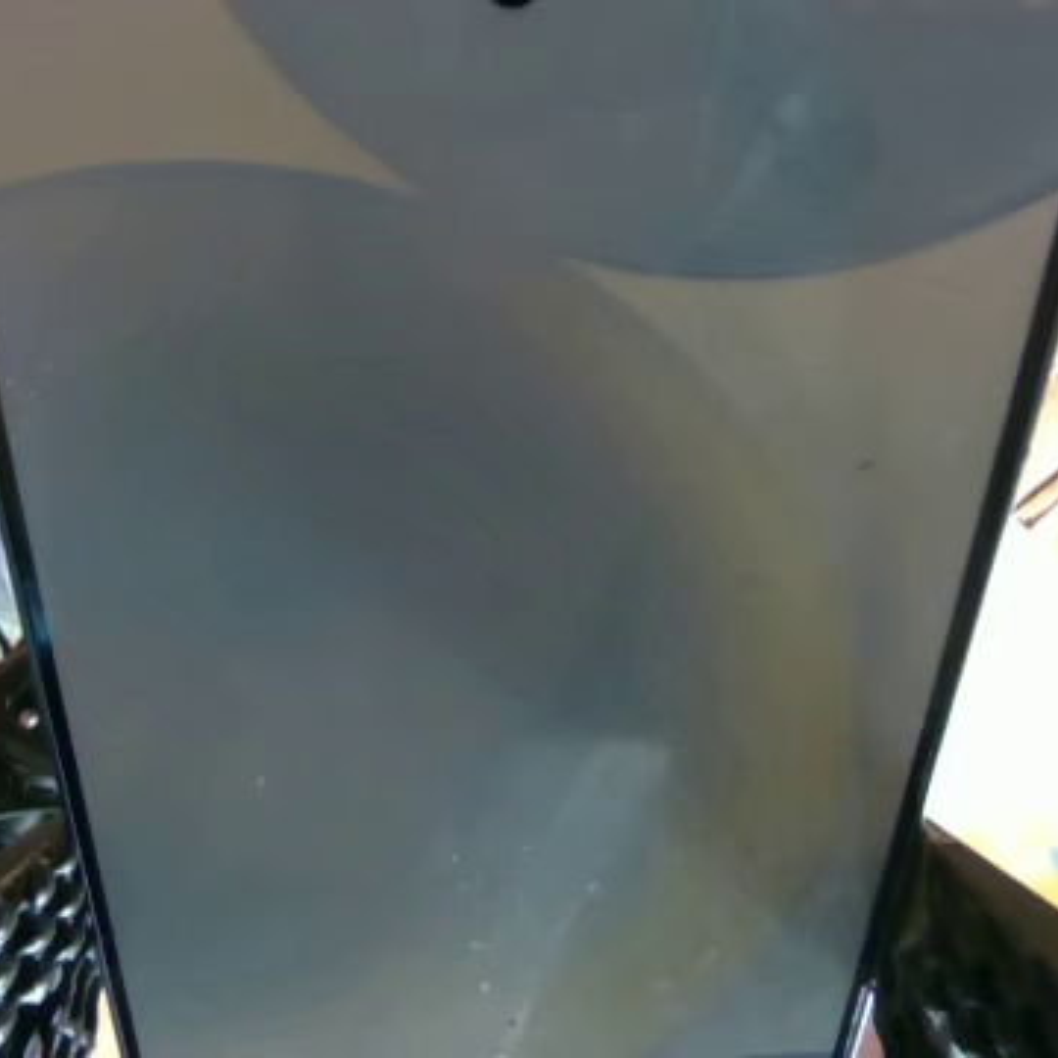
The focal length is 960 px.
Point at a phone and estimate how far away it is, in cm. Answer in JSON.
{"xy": [506, 310], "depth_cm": 6.6}
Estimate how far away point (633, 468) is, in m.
0.070
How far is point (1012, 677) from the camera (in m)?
1.034
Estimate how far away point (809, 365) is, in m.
0.066
